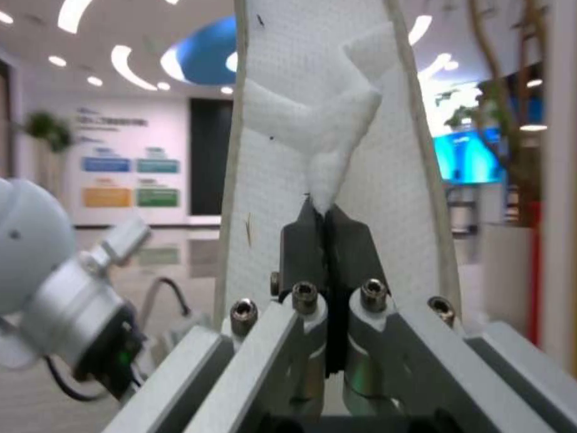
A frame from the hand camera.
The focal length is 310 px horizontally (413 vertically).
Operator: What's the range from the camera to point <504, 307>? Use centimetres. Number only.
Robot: 167.1
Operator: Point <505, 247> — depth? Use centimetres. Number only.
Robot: 163.2
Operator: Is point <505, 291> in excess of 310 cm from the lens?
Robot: No.
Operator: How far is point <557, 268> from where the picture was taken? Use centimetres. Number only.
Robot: 113.9
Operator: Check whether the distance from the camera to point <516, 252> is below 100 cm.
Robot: No.
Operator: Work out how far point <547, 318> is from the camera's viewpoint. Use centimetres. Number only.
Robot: 117.6
